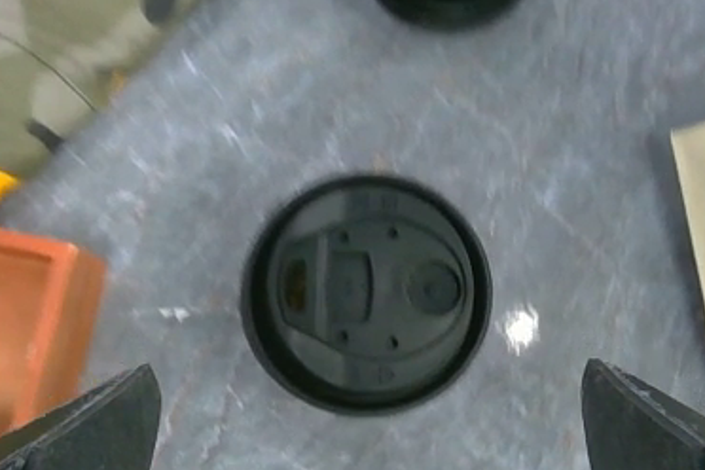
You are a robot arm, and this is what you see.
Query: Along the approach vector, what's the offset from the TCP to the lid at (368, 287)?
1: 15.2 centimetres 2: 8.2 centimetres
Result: 2
